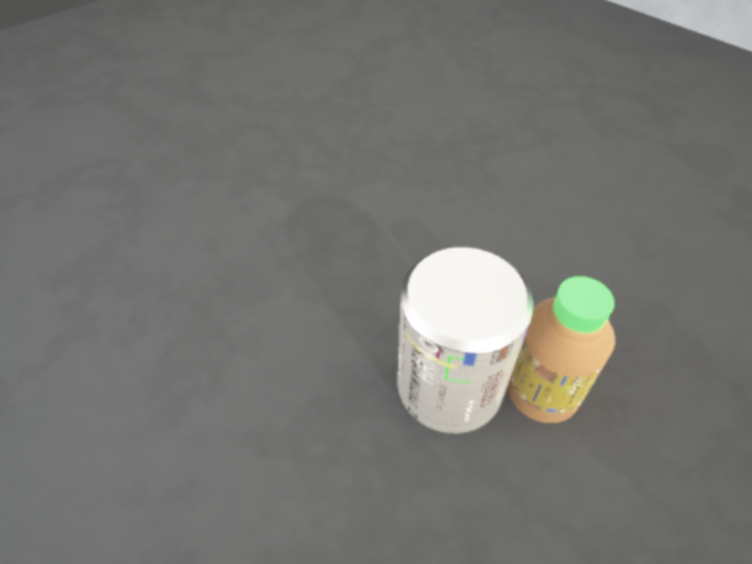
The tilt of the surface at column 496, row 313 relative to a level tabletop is 0 degrees.
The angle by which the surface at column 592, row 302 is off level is 0 degrees.
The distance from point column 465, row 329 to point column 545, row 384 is 8.4 centimeters.
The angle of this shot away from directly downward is 39 degrees.
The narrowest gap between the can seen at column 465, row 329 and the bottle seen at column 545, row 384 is 0.4 centimeters.
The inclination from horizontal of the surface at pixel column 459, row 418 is 90 degrees.
